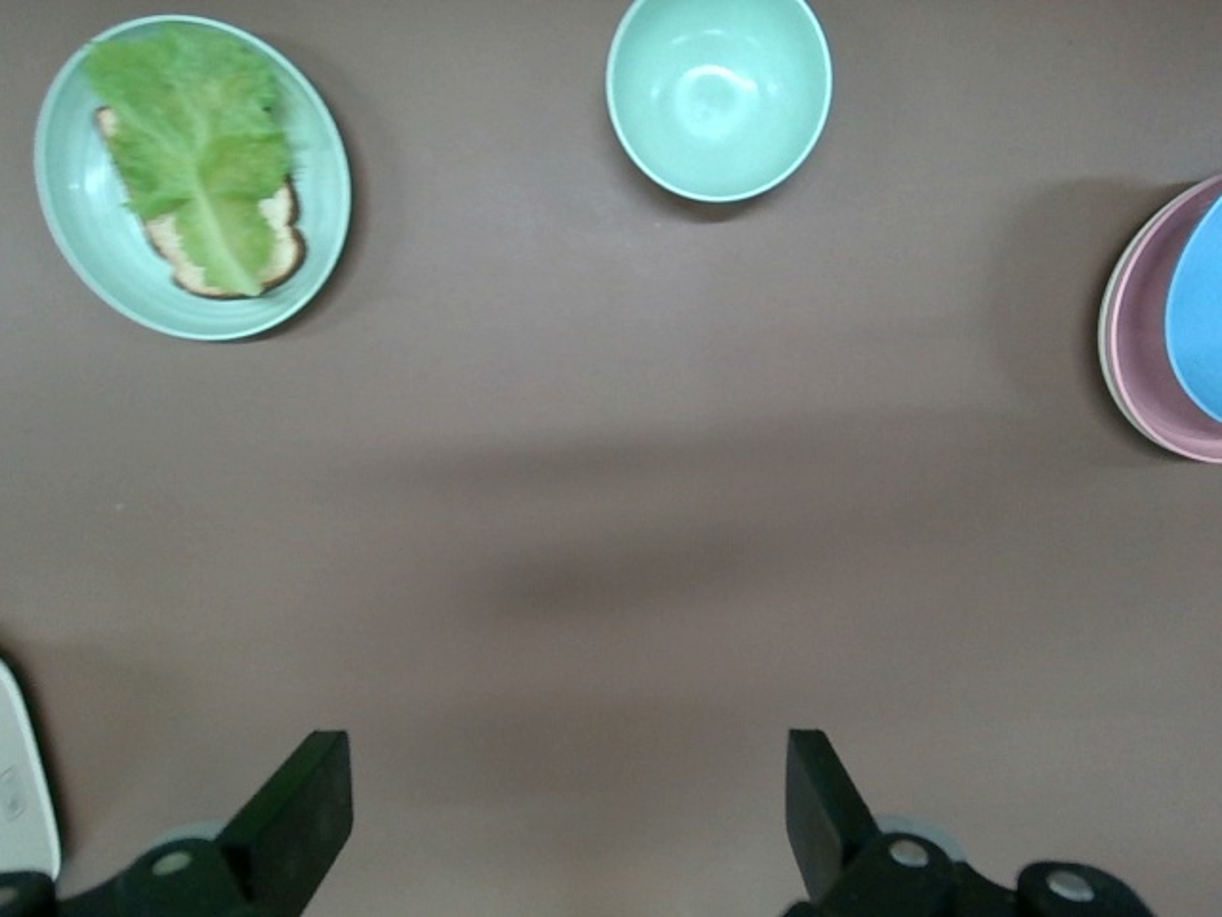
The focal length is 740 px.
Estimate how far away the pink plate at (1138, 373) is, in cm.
50.2
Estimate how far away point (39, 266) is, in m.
0.510
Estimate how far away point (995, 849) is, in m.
0.606
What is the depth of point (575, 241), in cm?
50.9
